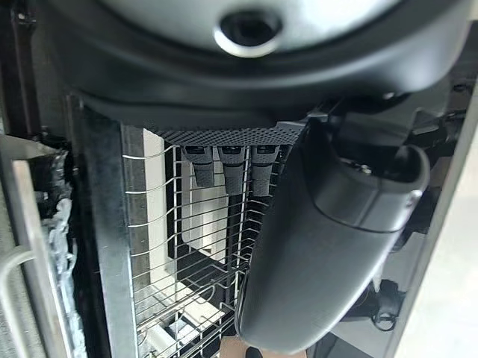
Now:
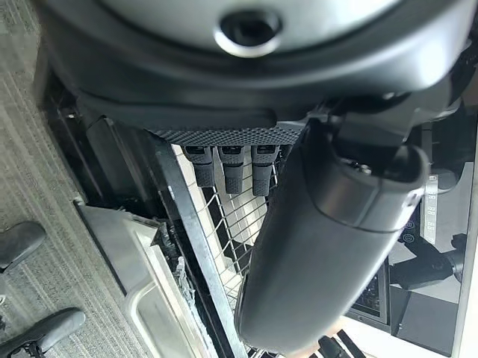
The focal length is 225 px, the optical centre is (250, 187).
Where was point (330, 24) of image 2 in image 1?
on the gripper
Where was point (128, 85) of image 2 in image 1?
on the gripper
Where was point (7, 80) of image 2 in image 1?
out of view
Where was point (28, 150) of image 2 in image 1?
out of view
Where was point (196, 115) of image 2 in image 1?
on the gripper
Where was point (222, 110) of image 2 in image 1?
on the gripper
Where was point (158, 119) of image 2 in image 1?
on the gripper
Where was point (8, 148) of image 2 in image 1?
out of view
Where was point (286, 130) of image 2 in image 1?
on the gripper
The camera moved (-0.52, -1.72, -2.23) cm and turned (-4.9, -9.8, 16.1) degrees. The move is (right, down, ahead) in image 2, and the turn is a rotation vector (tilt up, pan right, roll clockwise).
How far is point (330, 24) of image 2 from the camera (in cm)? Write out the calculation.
Same point in image 1: it moves with the camera, so can't triangulate
Estimated depth: about 4.5 cm
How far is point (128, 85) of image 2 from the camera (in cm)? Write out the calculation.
Same point in image 1: it moves with the camera, so can't triangulate
Estimated depth: about 5.5 cm
